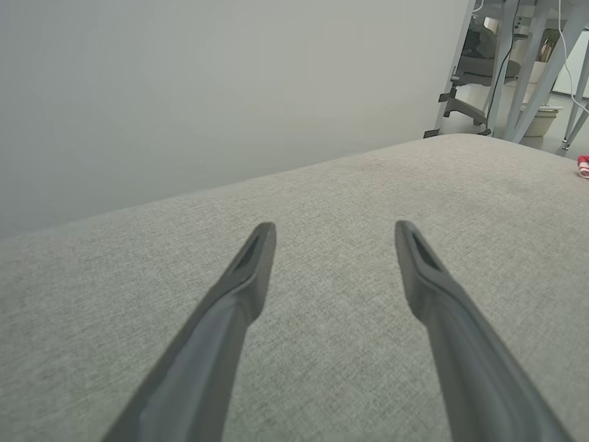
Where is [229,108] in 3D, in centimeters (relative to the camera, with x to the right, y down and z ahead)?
(-8.8, -15.4, 41.4)

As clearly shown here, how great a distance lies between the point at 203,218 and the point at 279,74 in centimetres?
31.8

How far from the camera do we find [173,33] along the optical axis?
1.086 ft

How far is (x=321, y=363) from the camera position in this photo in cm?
11.8

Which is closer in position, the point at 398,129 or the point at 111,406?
the point at 111,406

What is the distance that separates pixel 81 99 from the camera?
31.3 centimetres

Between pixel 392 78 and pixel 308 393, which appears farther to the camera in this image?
pixel 392 78

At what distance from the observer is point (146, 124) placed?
1.185 feet

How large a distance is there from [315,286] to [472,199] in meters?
0.184

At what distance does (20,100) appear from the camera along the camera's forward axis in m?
0.286

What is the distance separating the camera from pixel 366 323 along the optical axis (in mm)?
139

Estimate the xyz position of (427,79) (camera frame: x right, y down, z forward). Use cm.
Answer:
(28.9, -30.8, 61.3)

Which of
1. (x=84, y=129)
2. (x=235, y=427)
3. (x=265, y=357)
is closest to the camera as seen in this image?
(x=235, y=427)

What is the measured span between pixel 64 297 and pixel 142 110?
277mm

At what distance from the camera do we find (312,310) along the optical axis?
0.464 feet

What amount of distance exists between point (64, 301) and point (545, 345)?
0.711 feet

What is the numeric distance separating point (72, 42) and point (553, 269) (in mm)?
440

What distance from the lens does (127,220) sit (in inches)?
7.57

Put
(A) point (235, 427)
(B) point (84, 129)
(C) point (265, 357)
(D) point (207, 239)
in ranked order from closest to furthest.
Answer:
(A) point (235, 427), (C) point (265, 357), (D) point (207, 239), (B) point (84, 129)

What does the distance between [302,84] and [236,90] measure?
0.111 m

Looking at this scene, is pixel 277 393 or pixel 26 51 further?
pixel 26 51

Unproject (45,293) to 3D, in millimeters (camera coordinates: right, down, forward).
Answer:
(-110, 32, 140)

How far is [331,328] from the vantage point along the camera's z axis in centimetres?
13.4
